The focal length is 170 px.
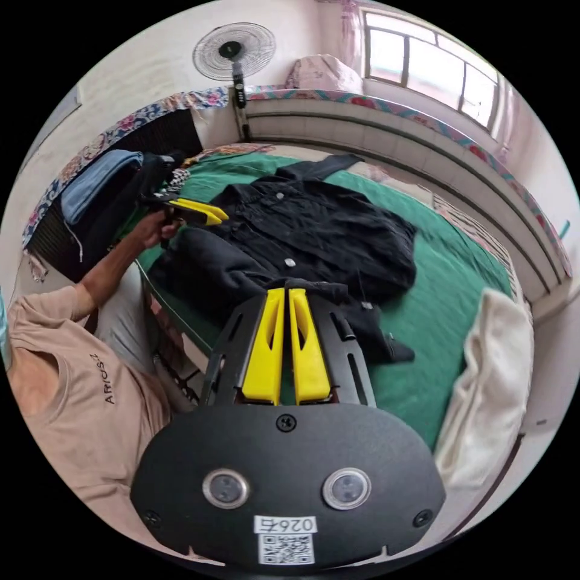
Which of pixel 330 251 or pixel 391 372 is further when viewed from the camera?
pixel 330 251

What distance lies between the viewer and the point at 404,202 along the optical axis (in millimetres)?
485

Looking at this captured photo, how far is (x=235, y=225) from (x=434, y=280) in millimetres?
587

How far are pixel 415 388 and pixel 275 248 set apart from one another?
1.510 ft

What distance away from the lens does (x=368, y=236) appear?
0.407 metres

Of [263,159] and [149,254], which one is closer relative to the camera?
[149,254]

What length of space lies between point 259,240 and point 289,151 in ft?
2.404

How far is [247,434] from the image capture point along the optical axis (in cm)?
4.1

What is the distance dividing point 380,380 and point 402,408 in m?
0.083

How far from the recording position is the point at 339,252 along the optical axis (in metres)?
0.396

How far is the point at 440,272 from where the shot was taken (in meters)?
0.373

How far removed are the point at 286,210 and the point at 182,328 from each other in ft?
1.445

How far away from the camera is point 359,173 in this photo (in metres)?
0.623

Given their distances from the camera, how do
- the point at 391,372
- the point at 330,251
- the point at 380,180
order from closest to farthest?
the point at 391,372 < the point at 330,251 < the point at 380,180

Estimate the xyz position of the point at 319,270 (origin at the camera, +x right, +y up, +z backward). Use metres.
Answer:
(0.062, 0.053, -0.384)

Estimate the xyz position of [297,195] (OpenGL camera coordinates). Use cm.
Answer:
(1.8, 33.1, -51.7)

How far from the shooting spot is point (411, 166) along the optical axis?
82.9 cm

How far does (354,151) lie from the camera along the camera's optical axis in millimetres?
983

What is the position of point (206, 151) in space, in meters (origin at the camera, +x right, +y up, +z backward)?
(-0.636, 1.062, -0.906)

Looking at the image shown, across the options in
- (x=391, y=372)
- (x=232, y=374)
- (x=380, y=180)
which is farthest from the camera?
(x=380, y=180)

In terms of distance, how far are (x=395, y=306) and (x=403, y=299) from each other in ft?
0.101

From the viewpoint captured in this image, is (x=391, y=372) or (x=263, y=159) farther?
(x=263, y=159)

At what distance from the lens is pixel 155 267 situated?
15.94 inches
